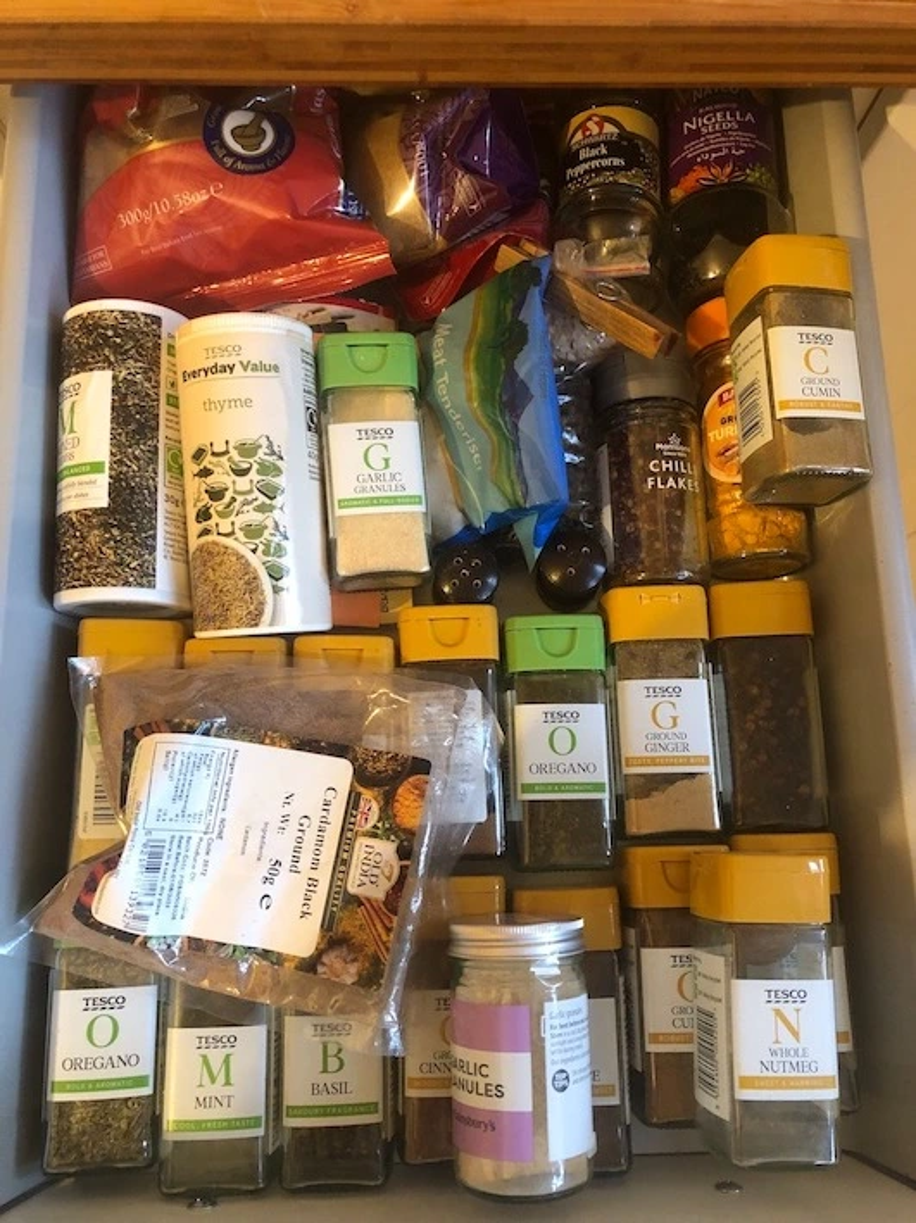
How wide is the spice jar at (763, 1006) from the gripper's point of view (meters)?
roughly 0.046m

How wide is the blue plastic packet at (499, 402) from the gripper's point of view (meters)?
roughly 0.048m

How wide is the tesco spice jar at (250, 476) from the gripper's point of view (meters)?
roughly 0.051m

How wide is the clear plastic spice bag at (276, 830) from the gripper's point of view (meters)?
roughly 0.127m

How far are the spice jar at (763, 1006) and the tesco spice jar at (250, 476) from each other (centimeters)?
roughly 26.5cm

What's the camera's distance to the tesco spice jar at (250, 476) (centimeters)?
roughly 58.4cm

